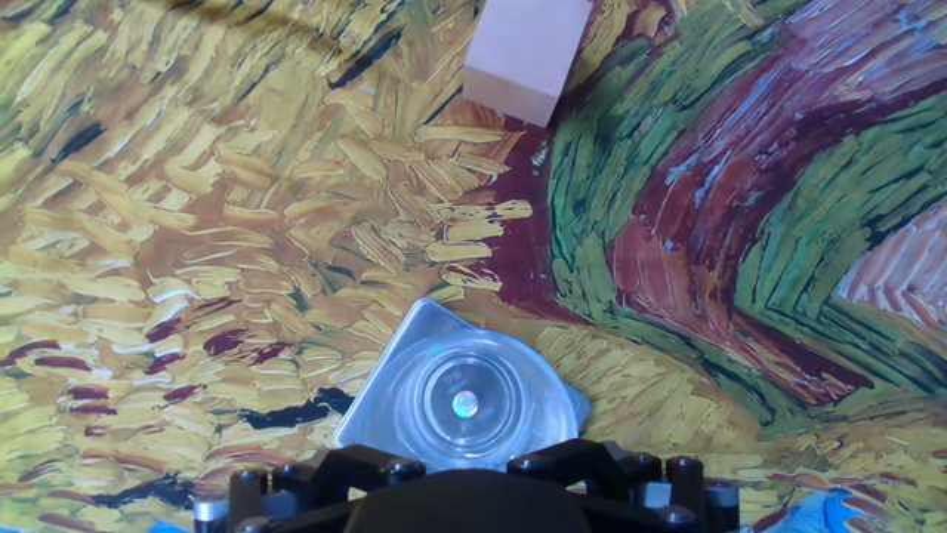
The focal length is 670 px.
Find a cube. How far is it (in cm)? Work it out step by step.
Position in the image: (527, 36)
Endpoints: (476, 33), (569, 65)
Span in pixels = √((569 − 476)² + (65 − 33)²) = 98 px
Real span ≈ 5.6 cm
Depth = focal length × real span ÷ span in pixels = 670 × 5.6 ÷ 98 = 38.3 cm
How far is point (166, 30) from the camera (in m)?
0.435
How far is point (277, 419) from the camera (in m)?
0.417
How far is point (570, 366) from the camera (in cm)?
42.1
